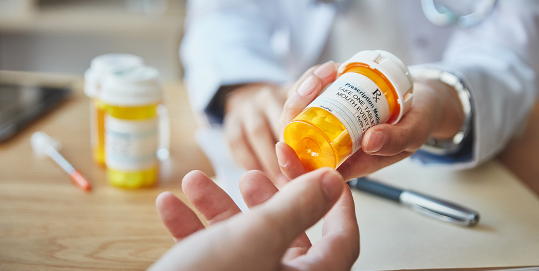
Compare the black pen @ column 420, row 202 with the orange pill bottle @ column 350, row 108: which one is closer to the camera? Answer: The orange pill bottle, I think.
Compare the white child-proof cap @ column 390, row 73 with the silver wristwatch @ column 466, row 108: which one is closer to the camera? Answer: The white child-proof cap, I think.
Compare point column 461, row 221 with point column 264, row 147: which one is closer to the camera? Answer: Point column 461, row 221, I think.
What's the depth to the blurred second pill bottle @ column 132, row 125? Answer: That's 15.1 in.
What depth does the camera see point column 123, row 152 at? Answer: Point column 123, row 152 sits about 15.3 in away.
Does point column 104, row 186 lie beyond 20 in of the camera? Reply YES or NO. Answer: NO.
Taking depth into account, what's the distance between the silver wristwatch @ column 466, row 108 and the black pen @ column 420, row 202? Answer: Approximately 3.5 in.
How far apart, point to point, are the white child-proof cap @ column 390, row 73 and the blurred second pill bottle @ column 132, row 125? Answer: Looks like 7.5 in.
